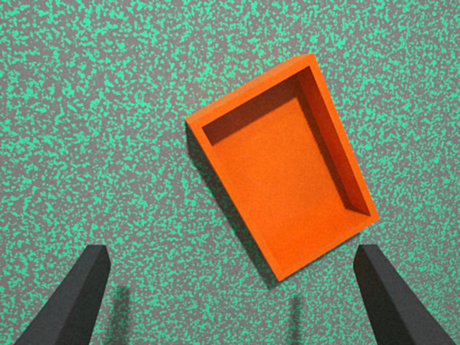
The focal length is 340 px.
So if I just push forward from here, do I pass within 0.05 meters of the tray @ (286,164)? yes
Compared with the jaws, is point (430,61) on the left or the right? right
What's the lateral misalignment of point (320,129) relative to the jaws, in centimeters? right by 5.5 centimeters
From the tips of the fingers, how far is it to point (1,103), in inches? 5.4 inches
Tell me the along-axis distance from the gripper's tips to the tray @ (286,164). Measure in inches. 3.1 inches
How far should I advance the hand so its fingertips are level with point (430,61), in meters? 0.122 meters
